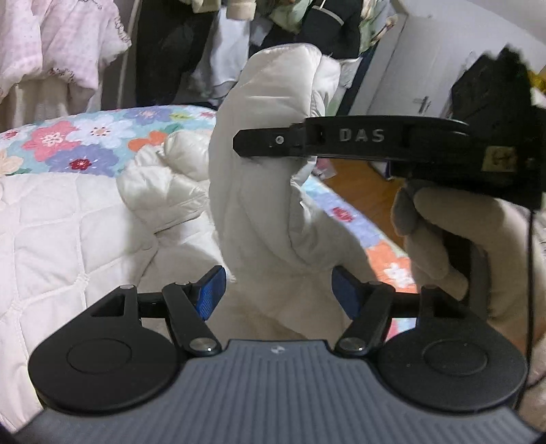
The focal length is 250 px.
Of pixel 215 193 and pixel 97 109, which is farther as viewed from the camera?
pixel 97 109

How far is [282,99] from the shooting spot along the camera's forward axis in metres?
0.162

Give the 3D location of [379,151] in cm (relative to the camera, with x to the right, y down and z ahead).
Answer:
(4.7, -3.0, 10.9)

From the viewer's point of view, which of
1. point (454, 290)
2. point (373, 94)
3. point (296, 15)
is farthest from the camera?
point (373, 94)

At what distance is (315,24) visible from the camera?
918 mm

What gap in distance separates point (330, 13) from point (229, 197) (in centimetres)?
119.5

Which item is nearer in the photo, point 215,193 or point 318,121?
point 318,121

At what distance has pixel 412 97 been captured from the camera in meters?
2.181

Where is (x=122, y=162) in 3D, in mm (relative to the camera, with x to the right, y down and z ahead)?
(-282, -99, 404)

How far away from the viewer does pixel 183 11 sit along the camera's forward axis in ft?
2.232

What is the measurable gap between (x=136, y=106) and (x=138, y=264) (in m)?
0.849

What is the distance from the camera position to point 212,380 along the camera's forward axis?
4.7cm

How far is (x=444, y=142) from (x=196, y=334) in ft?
0.386

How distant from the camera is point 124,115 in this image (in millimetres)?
549

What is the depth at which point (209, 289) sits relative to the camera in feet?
0.378

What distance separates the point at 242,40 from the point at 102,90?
2.084 feet

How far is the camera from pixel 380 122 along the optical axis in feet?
0.338

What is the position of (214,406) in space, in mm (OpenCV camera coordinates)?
(-12, 37, 39)

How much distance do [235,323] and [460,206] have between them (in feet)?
0.656

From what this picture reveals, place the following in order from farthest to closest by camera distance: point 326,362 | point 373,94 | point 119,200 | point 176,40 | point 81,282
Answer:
point 373,94 > point 176,40 > point 119,200 > point 81,282 > point 326,362

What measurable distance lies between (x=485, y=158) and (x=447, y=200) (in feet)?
0.118

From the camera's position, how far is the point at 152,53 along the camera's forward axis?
28.03 inches

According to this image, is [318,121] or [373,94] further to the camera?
[373,94]
